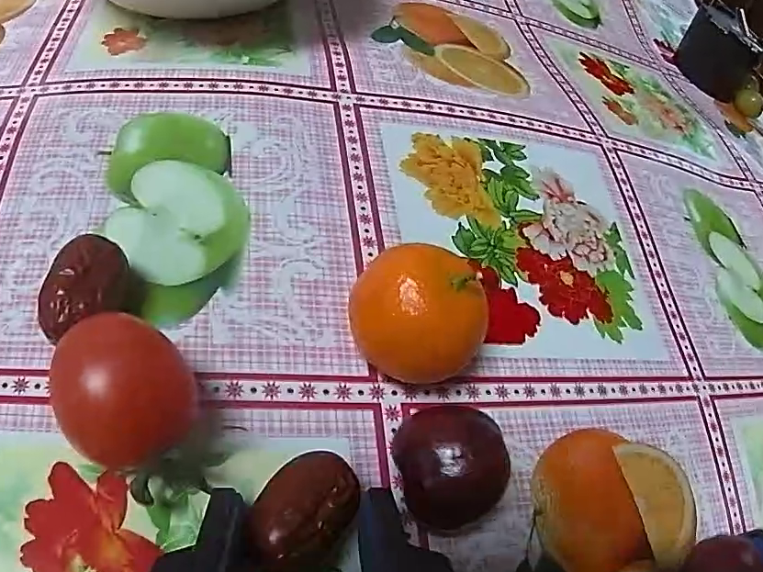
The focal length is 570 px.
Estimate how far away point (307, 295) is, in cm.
15.8
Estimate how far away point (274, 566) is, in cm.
11.3
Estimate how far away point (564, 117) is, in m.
0.224
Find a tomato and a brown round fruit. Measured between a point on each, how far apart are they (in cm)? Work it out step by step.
Tomato: pixel (121, 385), depth ≈ 10.9 cm
Brown round fruit: pixel (453, 460), depth ≈ 12.1 cm
Offset in the image plane ≈ 7.2 cm
Depth offset = 12.1 - 10.9 = 1.2 cm
Total distance = √(offset in the image plane² + depth offset²) = √(7.2² + 1.2²) = 7.3 cm
